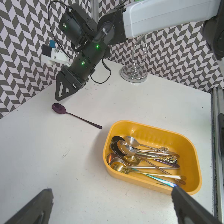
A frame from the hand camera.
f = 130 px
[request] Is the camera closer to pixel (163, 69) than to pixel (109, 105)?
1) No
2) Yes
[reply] 1
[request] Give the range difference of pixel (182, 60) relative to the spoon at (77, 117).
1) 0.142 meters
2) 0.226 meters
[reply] 2
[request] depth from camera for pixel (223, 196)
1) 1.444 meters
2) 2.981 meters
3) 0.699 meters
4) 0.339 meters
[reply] 4
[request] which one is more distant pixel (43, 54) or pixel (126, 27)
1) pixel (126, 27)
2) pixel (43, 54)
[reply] 2
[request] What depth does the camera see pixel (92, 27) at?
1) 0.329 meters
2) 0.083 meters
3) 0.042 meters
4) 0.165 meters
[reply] 1
